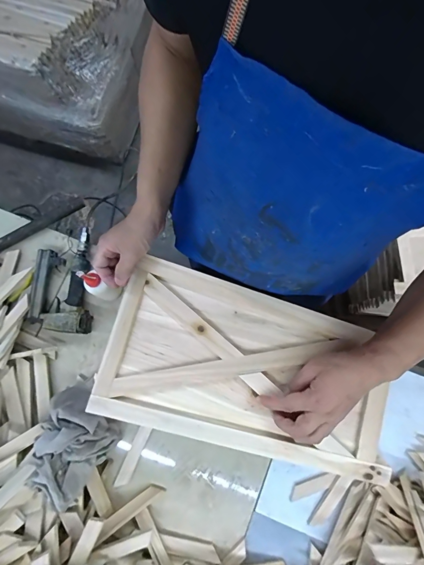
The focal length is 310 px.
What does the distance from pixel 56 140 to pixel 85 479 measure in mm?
1350

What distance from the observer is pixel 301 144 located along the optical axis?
0.832ft

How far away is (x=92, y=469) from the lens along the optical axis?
606 millimetres

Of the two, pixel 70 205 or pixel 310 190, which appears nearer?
pixel 310 190

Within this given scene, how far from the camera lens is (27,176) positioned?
1512 millimetres

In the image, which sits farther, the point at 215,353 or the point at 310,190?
the point at 215,353

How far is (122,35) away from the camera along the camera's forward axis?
1.186m

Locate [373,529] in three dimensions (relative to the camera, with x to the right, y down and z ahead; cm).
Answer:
(31.5, 48.2, 60.0)

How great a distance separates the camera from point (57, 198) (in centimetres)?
148.0

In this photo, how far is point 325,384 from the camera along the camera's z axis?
412mm

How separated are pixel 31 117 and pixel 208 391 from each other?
1.331m

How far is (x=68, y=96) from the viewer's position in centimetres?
110.5

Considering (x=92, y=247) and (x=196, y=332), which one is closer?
(x=196, y=332)

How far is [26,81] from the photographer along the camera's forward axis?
1.039m

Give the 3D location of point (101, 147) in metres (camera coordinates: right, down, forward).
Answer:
(-0.473, -0.576, 1.313)

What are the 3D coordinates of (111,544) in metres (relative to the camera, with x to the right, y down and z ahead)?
(-0.191, 0.496, 0.582)

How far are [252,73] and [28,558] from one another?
78.1cm

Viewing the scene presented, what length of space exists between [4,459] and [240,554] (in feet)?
1.662

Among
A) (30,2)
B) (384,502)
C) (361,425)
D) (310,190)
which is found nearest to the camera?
(310,190)

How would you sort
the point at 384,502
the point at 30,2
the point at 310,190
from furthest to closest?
1. the point at 30,2
2. the point at 384,502
3. the point at 310,190

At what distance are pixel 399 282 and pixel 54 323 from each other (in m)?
0.778

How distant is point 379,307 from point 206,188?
635 millimetres

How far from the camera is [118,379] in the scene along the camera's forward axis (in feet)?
1.543
